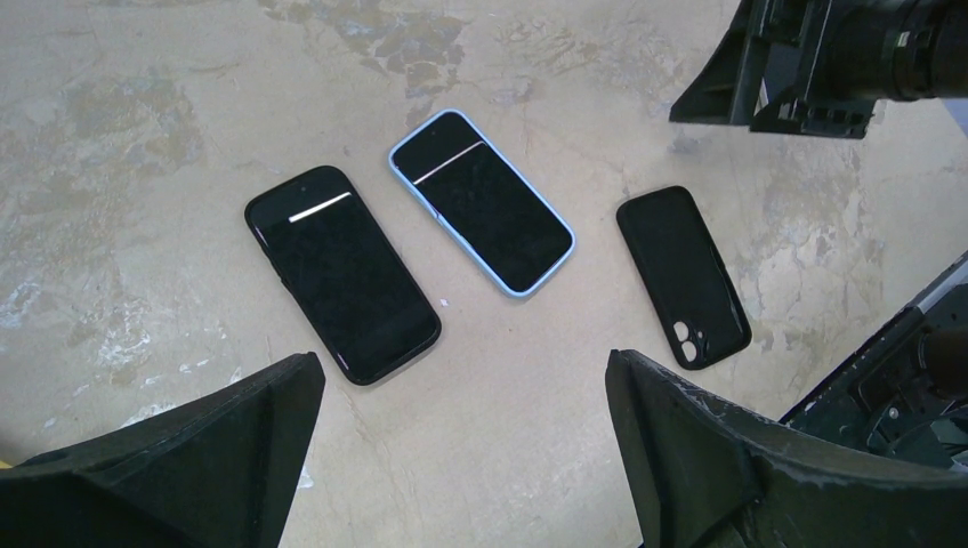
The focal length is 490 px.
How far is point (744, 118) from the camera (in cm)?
31.8
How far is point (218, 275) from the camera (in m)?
0.330
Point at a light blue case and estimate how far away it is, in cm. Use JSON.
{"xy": [408, 183], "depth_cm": 36.7}
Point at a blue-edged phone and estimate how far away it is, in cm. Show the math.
Location: (475, 193)
Endpoints: (416, 130), (550, 273)
Size in pixels = sqrt((550 - 416)**2 + (273 - 130)**2) = 196 px
True size ~ 15.1 cm
Distance from the camera = focal length * true size / size in pixels = 490 * 15.1 / 196 = 37.8 cm
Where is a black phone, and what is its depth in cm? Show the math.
Location: (347, 280)
Endpoints: (284, 183), (402, 363)
Size in pixels = sqrt((402 - 284)**2 + (363 - 183)**2) = 215 px
True size ~ 15.1 cm
Distance from the camera = focal length * true size / size in pixels = 490 * 15.1 / 215 = 34.4 cm
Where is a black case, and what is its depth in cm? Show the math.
Location: (677, 257)
Endpoints: (649, 193), (720, 359)
Size in pixels = sqrt((720 - 649)**2 + (359 - 193)**2) = 181 px
True size ~ 15.2 cm
Distance from the camera = focal length * true size / size in pixels = 490 * 15.2 / 181 = 41.1 cm
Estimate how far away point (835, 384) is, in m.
0.435
